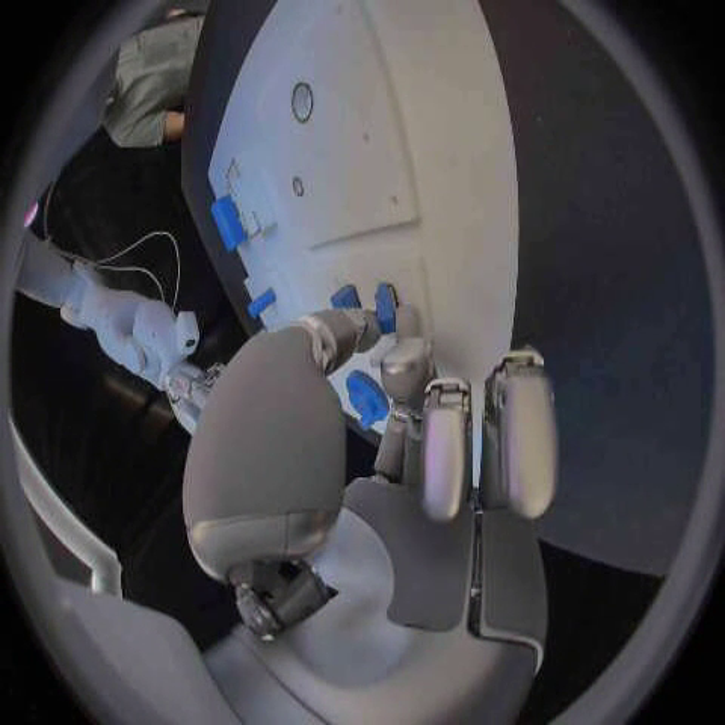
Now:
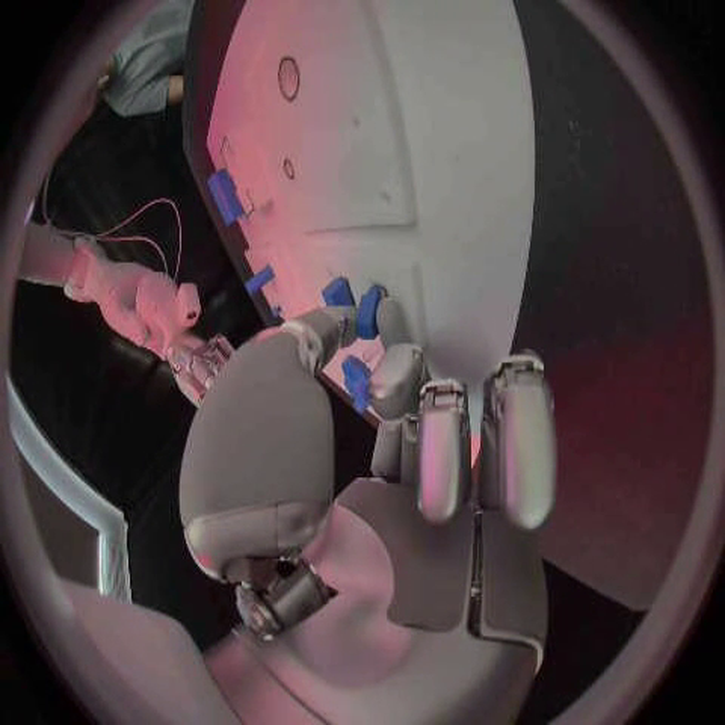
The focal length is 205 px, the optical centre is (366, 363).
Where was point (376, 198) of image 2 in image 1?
[385, 202]
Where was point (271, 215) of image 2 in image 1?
[275, 237]
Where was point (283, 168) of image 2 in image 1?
[292, 186]
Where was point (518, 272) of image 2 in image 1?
[513, 248]
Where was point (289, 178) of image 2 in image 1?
[297, 196]
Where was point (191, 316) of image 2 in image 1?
[189, 343]
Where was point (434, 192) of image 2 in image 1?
[435, 191]
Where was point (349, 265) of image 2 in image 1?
[356, 272]
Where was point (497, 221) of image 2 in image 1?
[491, 207]
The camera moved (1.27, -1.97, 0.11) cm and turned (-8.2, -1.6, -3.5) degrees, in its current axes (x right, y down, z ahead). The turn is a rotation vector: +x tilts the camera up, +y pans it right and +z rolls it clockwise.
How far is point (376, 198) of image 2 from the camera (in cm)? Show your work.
In image 1: (385, 202)
Lens distortion: too large to triangulate
Depth ~ 8.6 cm
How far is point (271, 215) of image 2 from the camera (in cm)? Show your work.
In image 1: (275, 237)
Lens distortion: too large to triangulate
Depth ~ 18.0 cm
